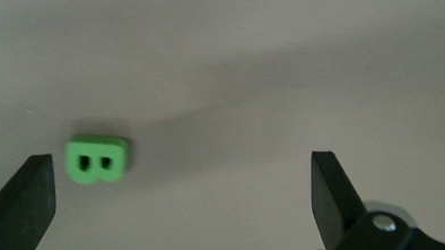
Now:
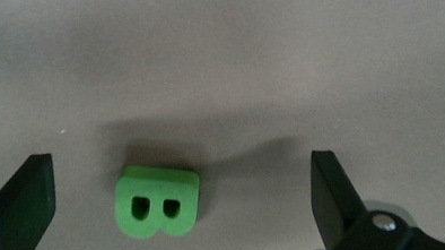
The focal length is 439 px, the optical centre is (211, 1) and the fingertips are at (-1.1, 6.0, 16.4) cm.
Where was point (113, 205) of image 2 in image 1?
[64, 161]
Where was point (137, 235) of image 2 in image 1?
[82, 182]
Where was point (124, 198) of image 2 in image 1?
[72, 157]
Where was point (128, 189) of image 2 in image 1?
[75, 150]
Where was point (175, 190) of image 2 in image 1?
[109, 151]
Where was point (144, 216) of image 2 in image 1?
[86, 169]
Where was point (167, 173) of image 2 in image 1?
[104, 138]
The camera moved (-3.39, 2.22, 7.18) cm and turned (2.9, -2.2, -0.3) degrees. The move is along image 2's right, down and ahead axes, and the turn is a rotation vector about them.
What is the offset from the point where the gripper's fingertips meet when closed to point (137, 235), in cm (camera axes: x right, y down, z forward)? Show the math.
Same point in image 1: (82, 182)
Lens distortion: small
With the camera's turn undone = (82, 182) rotated by (-2.9, 2.2, 0.3) degrees = (96, 206)
Parallax in x = 96 - 137 = -41 px
Pixels from centre = 96 - 211 = -115 px
Depth = (focal length * move right - pixels from centre * move ahead) / parallax = (439 * (-3.39) - (-115) * 7.18) / (-41) = (-1488.21 - (-825.7)) / (-41) = -662.51 / (-41) = 16.2 cm
Right of the camera = (x - centre x) * depth / focal length = (137 - 211) * 16.2 / 439 = -2.7 cm
Down from the camera = (y - centre y) * depth / focal length = (235 - 1) * 16.2 / 439 = 8.6 cm
From the fingertips = (right, down, depth) - fingertips = (-2.7, 8.6, 16.2) - (-1.1, 6.0, 16.4) = (-1.6, 2.6, -0.2) cm
Between the fingers? no
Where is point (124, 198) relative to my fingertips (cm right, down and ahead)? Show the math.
Same point in image 1: (72, 157)
Lens distortion: small
With the camera's turn undone = (72, 157) rotated by (-2.9, 2.2, 0.3) degrees = (87, 180)
Parallax in x = 87 - 124 = -37 px
Pixels from centre = 87 - 211 = -124 px
Depth = (focal length * move right - pixels from centre * move ahead) / parallax = (439 * (-3.39) - (-124) * 7.18) / (-37) = (-1488.21 - (-890.32)) / (-37) = -597.89 / (-37) = 16.2 cm
Right of the camera = (x - centre x) * depth / focal length = (124 - 211) * 16.2 / 439 = -3.2 cm
Down from the camera = (y - centre y) * depth / focal length = (198 - 1) * 16.2 / 439 = 7.3 cm
From the fingertips = (right, down, depth) - fingertips = (-3.2, 7.3, 16.2) - (-1.1, 6.0, 16.4) = (-2.1, 1.3, -0.2) cm
Between the fingers? maybe
